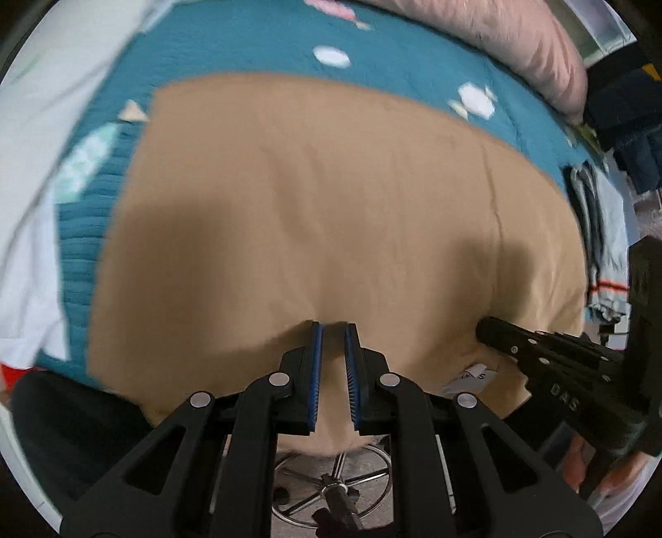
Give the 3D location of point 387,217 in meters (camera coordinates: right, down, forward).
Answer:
(0.035, -0.031, 0.154)

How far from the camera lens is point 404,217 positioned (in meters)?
0.16

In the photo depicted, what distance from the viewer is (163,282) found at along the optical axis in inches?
4.69

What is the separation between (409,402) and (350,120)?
17.2 centimetres

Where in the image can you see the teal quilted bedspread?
(257, 45)

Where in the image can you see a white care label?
(472,374)

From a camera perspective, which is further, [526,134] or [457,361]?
[526,134]

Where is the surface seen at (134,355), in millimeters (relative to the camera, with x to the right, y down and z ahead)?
(-119, 53, 112)

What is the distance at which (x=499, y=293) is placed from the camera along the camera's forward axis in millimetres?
167

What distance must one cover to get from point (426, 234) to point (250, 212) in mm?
111

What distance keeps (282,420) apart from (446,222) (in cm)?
15.7

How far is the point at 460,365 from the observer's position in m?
0.16

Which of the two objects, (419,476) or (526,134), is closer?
(419,476)

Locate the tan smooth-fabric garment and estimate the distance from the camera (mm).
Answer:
[331, 215], 145 mm

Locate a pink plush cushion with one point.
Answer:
[496, 37]

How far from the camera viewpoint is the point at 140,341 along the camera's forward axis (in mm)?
114

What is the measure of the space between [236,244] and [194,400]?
0.09 metres

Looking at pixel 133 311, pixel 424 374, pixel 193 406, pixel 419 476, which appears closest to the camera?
pixel 419 476

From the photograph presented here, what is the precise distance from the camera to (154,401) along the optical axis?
113 mm

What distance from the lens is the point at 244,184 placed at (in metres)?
0.13

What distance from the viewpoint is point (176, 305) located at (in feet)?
0.39
